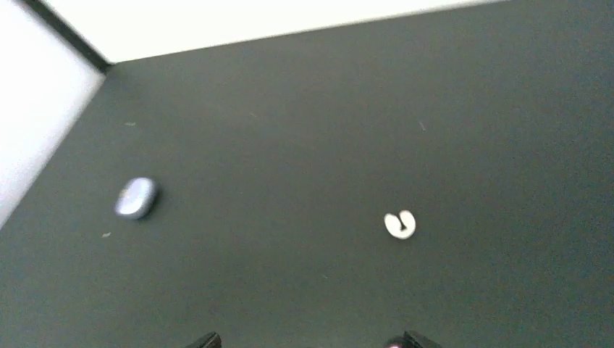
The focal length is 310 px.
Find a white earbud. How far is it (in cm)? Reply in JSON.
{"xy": [400, 233], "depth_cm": 31.1}
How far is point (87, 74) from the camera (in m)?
0.757
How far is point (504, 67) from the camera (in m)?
0.376
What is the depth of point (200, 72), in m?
0.592
